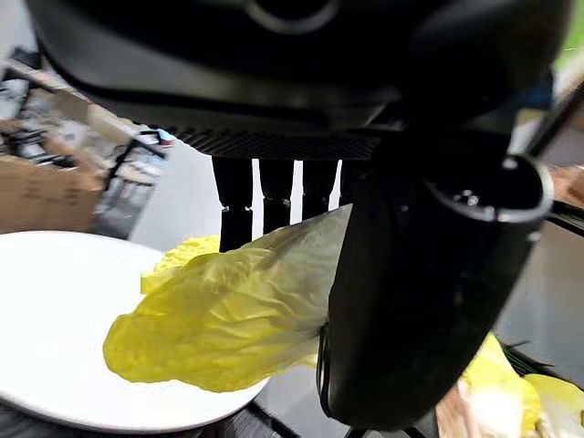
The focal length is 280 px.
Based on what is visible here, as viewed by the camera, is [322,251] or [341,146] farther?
[322,251]

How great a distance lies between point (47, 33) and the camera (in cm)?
4.4

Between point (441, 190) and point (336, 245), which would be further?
point (336, 245)

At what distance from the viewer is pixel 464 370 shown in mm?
64

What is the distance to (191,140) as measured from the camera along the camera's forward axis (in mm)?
79

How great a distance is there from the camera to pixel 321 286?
111 millimetres

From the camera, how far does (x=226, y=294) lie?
4.44 inches

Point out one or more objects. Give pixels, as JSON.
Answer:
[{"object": "yellow cabbage", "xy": [227, 315]}]

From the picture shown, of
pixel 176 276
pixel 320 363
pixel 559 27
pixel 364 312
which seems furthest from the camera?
pixel 176 276

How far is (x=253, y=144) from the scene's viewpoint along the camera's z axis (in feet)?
0.265

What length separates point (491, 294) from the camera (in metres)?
0.051

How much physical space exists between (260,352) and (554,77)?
11.8cm

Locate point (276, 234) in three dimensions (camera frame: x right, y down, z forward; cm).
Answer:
(-1.4, 0.3, 13.0)

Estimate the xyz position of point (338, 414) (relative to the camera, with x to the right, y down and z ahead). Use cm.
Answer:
(0.9, 5.6, 8.4)

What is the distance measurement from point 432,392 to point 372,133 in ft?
0.207

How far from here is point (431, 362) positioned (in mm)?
62

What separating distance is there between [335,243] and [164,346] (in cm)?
8.0

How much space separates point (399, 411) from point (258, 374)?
0.064 metres
